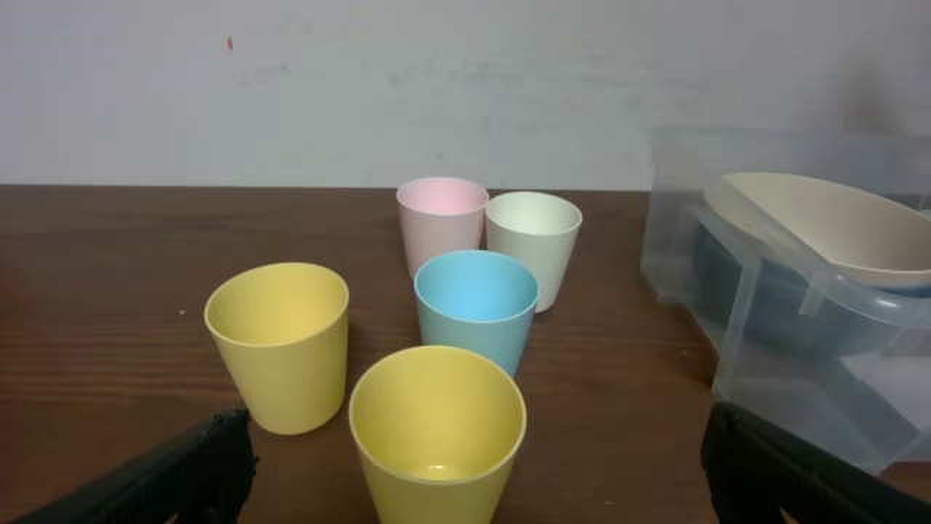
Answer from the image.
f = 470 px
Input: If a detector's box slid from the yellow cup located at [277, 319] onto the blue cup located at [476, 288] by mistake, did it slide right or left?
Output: Right
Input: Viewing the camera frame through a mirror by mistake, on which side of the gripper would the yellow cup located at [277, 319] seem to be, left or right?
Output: Right
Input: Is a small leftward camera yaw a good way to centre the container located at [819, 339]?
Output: No
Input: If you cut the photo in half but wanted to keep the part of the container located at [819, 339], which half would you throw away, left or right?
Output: Left
